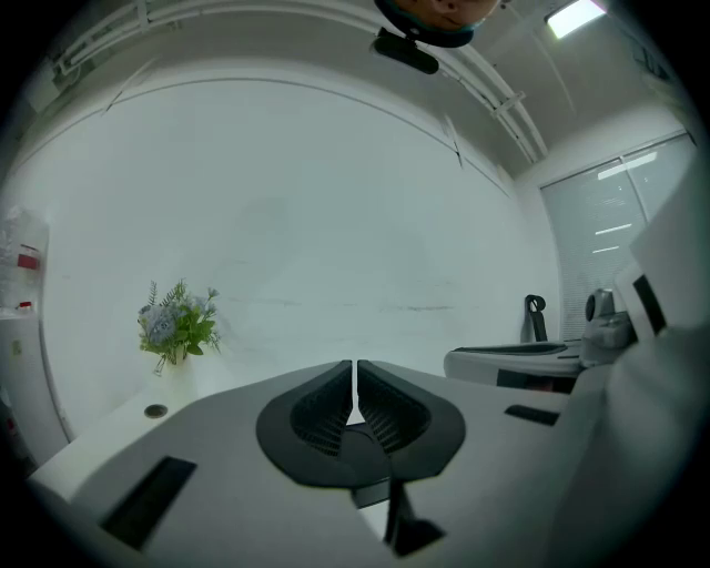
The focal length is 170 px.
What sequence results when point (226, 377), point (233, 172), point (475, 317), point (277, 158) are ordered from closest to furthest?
1. point (226, 377)
2. point (233, 172)
3. point (277, 158)
4. point (475, 317)

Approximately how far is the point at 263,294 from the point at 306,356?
203 mm

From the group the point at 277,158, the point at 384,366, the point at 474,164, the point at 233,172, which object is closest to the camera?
the point at 384,366

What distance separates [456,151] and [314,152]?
1.04 metres

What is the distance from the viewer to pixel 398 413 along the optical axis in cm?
6.8

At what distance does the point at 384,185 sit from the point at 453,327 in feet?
2.13

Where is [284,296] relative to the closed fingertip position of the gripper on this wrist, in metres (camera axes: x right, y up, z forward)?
(-0.194, 0.015, 0.312)

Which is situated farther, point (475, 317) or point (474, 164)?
point (474, 164)

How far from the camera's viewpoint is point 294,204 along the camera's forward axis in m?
0.45

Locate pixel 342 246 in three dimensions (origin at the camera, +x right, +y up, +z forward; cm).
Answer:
(-3.9, 10.7, 49.6)

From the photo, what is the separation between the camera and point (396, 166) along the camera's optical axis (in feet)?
2.05

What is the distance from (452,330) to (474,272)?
0.34 m

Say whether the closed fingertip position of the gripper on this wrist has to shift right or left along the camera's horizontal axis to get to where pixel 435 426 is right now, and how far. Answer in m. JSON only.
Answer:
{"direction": "right", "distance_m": 0.020}

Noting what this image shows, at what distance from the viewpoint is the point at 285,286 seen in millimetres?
425

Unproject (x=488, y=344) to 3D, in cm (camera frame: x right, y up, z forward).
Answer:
(74.9, -35.1, 76.3)

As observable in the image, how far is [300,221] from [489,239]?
1083 millimetres

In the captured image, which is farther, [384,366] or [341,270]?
[341,270]

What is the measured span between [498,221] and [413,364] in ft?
3.95

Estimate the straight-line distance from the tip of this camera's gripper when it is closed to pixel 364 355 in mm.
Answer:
416

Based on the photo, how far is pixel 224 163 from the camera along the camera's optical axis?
375mm

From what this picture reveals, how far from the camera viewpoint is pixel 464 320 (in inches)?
26.90

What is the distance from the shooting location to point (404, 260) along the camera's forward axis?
0.58 m

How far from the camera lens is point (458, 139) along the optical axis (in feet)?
3.12

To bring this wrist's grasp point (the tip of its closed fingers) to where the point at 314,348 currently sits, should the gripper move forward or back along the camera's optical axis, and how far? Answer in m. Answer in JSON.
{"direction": "forward", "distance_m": 0.326}

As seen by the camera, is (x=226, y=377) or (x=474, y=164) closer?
(x=226, y=377)

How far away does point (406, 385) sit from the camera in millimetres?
71

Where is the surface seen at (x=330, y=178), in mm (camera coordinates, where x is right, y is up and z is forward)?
(-84, 348, 504)
